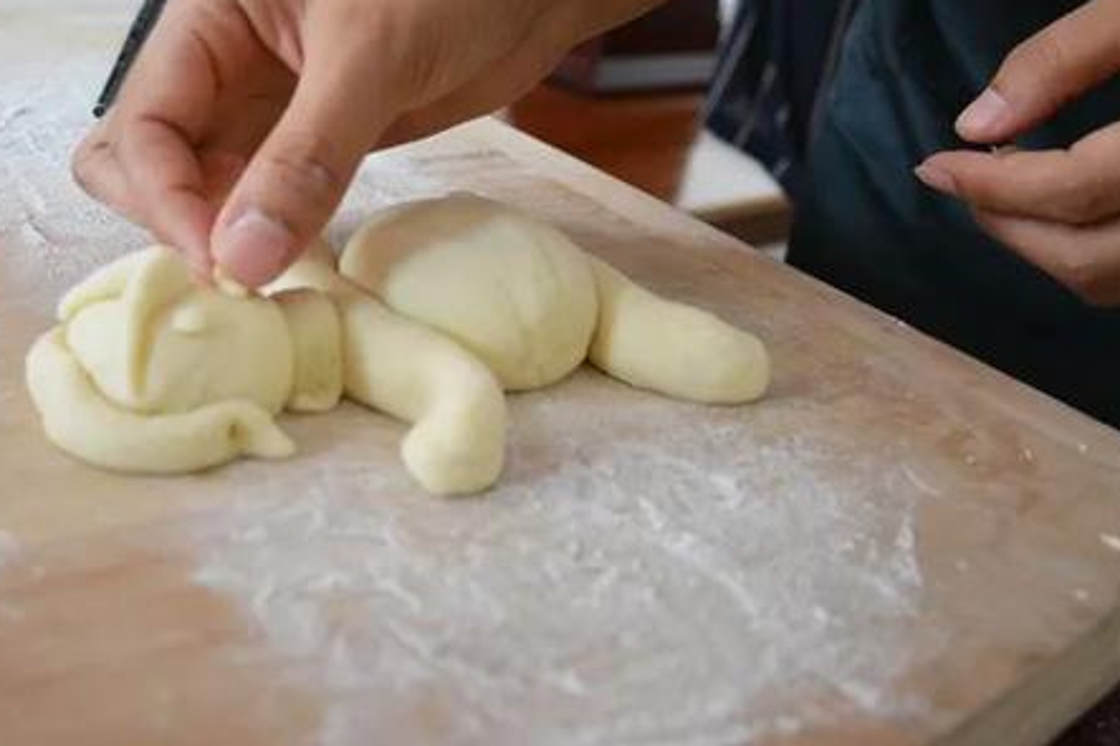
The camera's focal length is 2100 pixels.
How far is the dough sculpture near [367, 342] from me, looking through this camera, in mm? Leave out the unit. 670
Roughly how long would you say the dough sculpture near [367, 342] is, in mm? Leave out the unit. 230
